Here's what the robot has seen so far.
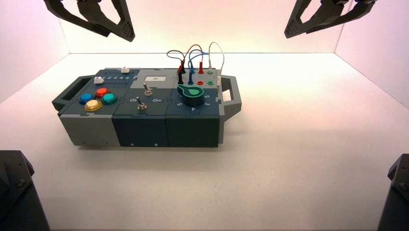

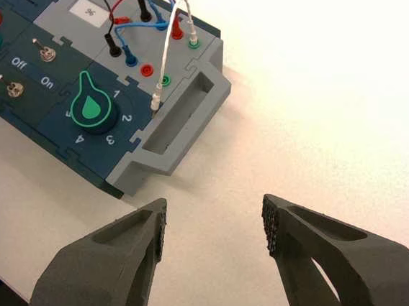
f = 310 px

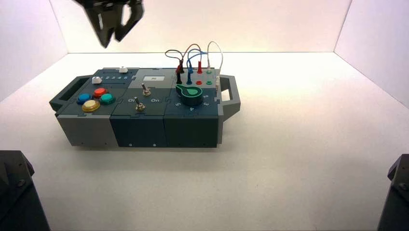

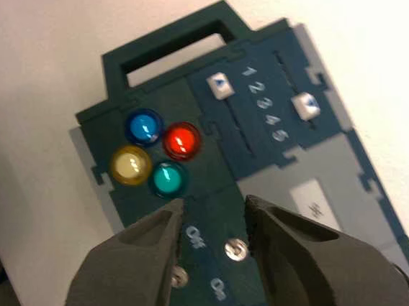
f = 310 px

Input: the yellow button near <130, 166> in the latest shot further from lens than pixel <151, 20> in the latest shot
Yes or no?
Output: No.
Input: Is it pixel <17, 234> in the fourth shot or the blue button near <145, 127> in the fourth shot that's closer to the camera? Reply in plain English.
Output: The blue button near <145, 127> in the fourth shot is the nearer one.
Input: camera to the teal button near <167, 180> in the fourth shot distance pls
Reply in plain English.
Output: Roughly 24.8 cm from the viewpoint.
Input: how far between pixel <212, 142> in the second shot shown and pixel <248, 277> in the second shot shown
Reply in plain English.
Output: Close to 16.9 cm.
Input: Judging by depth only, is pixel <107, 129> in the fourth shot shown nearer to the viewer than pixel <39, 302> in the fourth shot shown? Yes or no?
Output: Yes.
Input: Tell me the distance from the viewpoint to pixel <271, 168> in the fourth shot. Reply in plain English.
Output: Looks like 25.7 cm.
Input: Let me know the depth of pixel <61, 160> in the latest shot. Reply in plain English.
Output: Pixel <61, 160> in the latest shot sits about 34.3 cm away.
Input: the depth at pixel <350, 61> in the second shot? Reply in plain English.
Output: That's 42.6 cm.
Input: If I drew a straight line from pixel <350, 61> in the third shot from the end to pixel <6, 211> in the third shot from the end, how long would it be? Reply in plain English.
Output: Roughly 50.1 cm in a straight line.
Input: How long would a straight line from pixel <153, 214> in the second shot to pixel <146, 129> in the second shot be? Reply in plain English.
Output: Around 21.1 cm.
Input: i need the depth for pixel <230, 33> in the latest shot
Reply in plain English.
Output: 26.3 cm from the camera.
